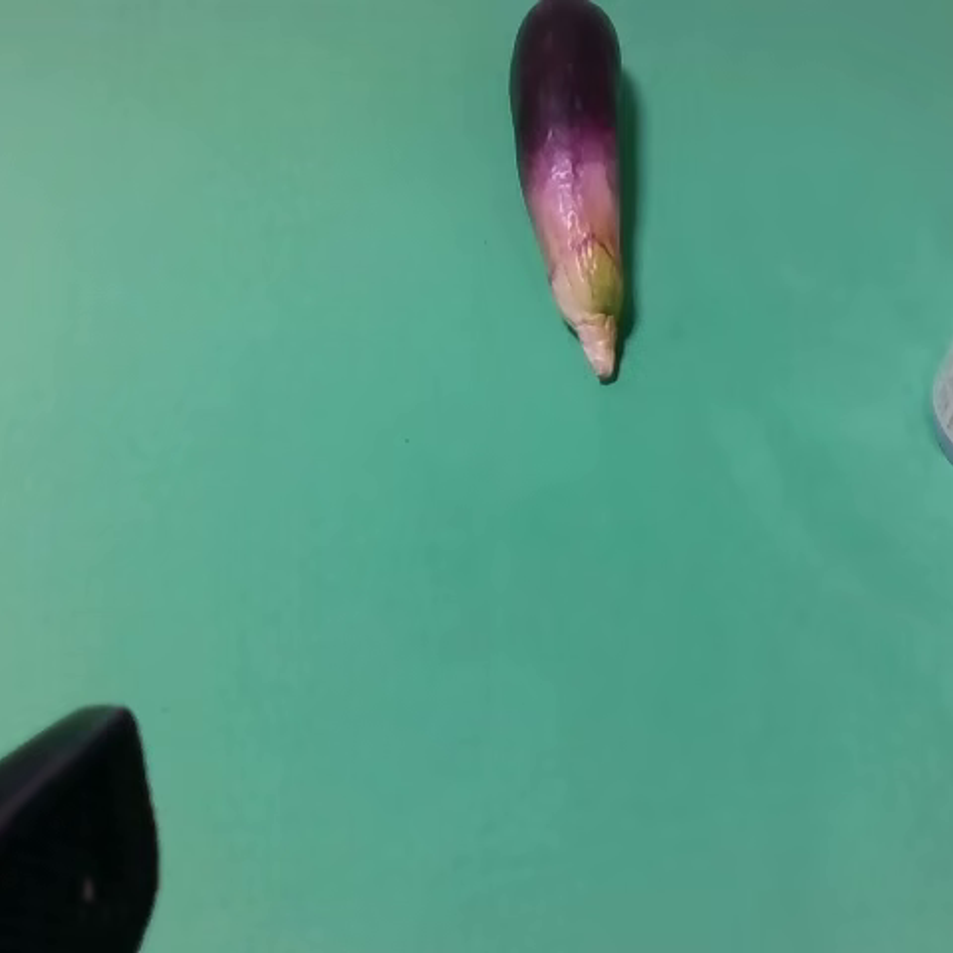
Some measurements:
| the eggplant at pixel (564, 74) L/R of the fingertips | Left. |
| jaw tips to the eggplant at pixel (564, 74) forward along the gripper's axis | 373 millimeters. |
